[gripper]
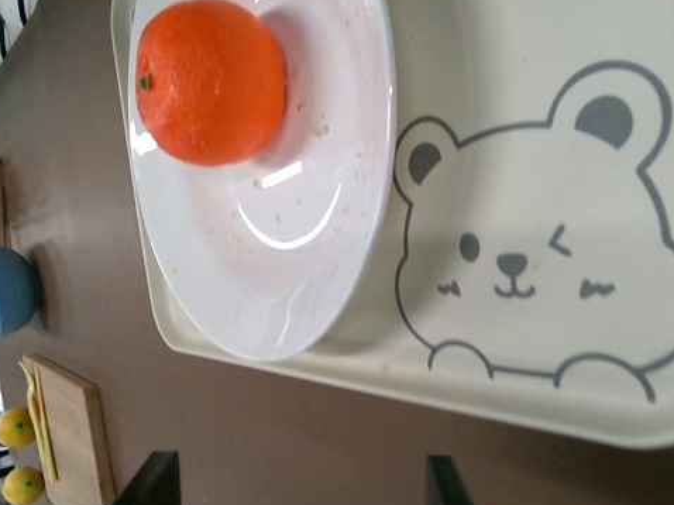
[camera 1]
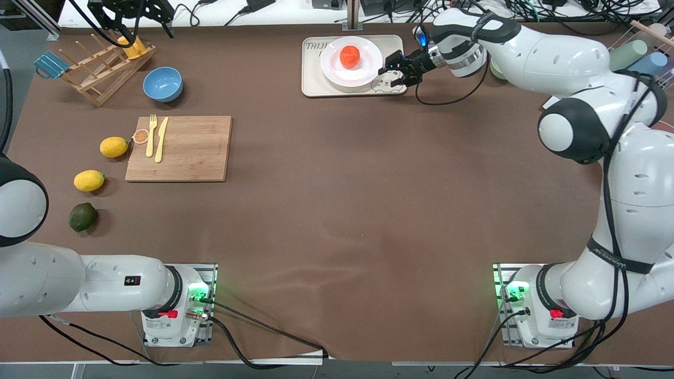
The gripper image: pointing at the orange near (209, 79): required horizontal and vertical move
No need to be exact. About 40mm to the left and 130mm up.
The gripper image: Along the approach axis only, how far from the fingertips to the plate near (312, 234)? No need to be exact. Approx. 107mm.
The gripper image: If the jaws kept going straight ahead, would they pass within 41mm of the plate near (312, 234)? nope
